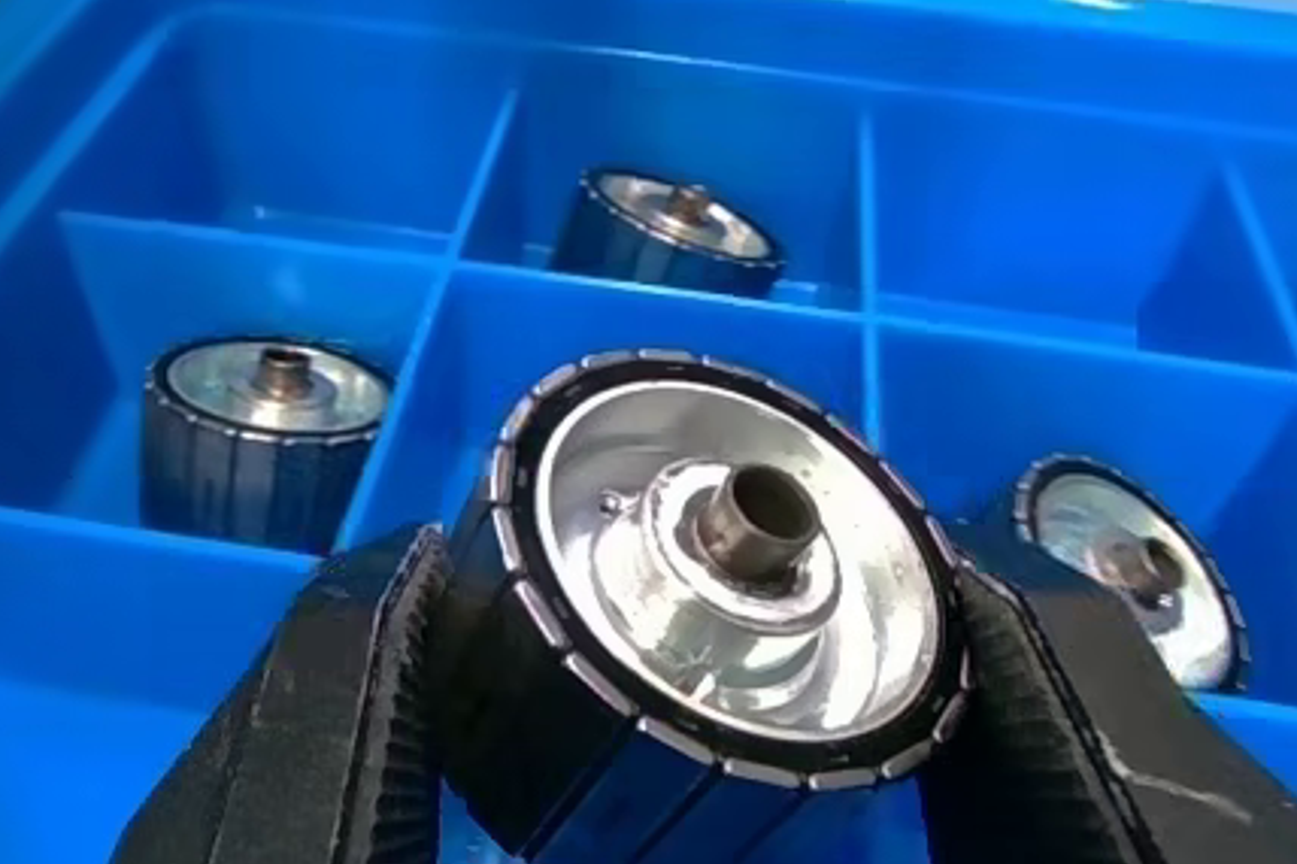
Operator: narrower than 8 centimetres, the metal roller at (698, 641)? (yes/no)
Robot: yes
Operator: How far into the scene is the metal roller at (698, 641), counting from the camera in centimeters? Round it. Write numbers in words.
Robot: eight centimetres
